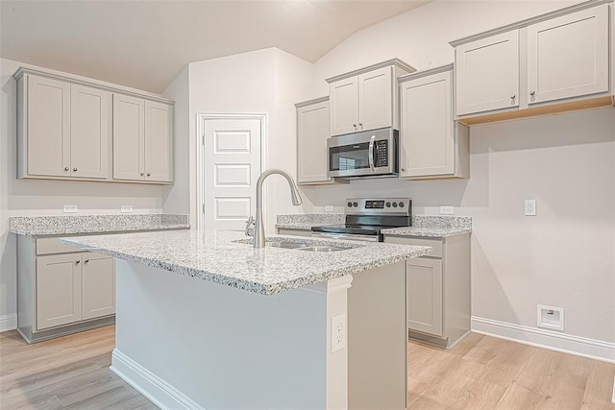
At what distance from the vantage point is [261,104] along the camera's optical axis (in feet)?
13.3

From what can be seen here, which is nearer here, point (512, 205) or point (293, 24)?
point (512, 205)

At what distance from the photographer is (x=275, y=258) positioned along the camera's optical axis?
1404 millimetres

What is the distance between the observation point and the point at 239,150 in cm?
405

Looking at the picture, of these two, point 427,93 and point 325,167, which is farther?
point 325,167

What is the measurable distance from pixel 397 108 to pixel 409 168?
1.83 ft

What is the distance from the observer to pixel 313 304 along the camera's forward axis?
131cm

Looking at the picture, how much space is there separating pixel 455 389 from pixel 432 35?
2.96 metres

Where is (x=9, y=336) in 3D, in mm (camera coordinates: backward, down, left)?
(-3133, 1101, 2496)

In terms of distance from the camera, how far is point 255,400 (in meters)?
1.55

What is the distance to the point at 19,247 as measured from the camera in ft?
10.7

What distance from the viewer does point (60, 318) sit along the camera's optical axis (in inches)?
122

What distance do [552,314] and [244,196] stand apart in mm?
2942

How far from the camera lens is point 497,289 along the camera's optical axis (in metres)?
3.09

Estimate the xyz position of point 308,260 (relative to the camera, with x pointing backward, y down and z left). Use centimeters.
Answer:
(-133, 20, -1)

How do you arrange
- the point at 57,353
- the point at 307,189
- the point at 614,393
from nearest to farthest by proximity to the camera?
the point at 614,393
the point at 57,353
the point at 307,189

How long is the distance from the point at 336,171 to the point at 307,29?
5.04 feet

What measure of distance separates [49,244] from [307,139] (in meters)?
2.60

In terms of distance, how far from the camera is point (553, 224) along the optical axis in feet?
9.21

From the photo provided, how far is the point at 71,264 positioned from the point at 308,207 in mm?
2396

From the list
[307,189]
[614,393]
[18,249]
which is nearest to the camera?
[614,393]

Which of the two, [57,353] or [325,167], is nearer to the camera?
[57,353]

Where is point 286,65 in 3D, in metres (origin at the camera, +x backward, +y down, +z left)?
(-4.20, -1.56, 0.23)
